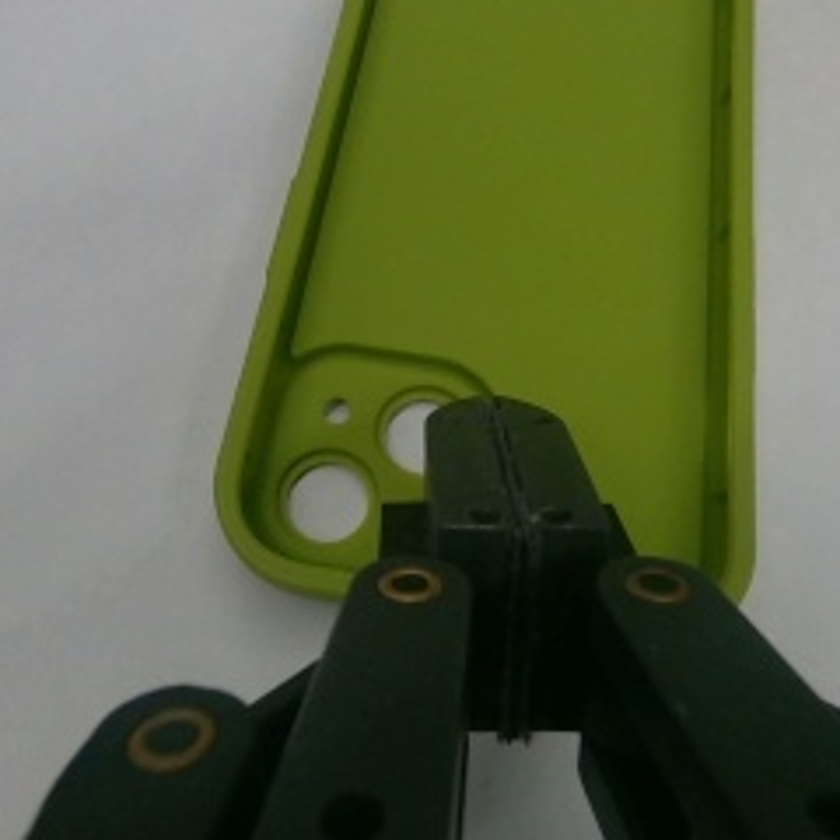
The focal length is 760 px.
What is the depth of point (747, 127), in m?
0.141
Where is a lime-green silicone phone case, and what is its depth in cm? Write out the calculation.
Pixel: (509, 260)
Edge pixels: (264, 299), (750, 299)
Apparent span = 750 - 264 = 486 px
Real span ≈ 7.9 cm
Depth = focal length · real span / apparent span = 760 · 7.9 / 486 = 12.4 cm
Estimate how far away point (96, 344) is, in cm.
12.5
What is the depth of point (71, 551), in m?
0.113
